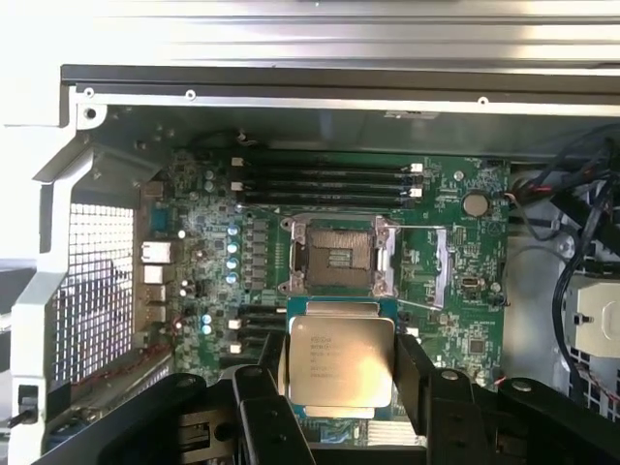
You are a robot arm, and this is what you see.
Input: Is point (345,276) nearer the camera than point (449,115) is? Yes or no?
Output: No.
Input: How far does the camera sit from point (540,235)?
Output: 0.340 m.
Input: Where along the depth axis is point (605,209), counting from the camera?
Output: 0.289 m.
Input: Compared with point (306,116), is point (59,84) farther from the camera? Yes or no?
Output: No.
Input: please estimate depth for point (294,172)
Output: 0.330 m.
